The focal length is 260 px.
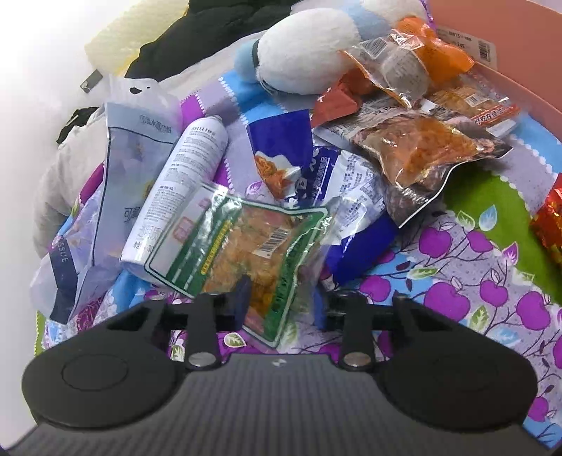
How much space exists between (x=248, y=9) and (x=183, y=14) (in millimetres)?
1087

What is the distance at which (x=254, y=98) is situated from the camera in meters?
0.339

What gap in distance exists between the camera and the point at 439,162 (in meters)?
0.147

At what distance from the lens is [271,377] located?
5.4cm

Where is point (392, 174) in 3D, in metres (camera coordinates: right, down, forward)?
(0.073, -0.031, 0.161)

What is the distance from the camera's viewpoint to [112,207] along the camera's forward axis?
0.209m

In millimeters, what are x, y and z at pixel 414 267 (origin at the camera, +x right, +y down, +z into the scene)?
(82, 29, 146)

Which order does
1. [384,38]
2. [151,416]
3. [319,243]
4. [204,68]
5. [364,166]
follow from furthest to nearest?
[204,68] > [384,38] > [364,166] > [319,243] > [151,416]

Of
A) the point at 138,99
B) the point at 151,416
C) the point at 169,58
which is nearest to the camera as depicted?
the point at 151,416

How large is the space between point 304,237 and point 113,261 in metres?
0.196

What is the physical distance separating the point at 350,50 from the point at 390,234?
202 millimetres

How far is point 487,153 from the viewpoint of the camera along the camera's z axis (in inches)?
5.40

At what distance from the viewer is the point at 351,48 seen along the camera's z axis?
22.8cm

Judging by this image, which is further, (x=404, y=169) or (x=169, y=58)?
(x=169, y=58)

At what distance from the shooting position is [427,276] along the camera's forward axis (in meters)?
0.137

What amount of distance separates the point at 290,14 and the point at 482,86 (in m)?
0.552

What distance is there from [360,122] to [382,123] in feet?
0.090

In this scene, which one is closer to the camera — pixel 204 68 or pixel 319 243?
pixel 319 243

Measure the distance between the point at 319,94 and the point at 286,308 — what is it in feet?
0.799

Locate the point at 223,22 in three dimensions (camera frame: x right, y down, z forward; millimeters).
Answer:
(-133, -462, 474)

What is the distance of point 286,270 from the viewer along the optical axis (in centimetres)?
16.0

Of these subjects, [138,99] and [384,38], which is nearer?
[384,38]

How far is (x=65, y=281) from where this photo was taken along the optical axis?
0.725 feet
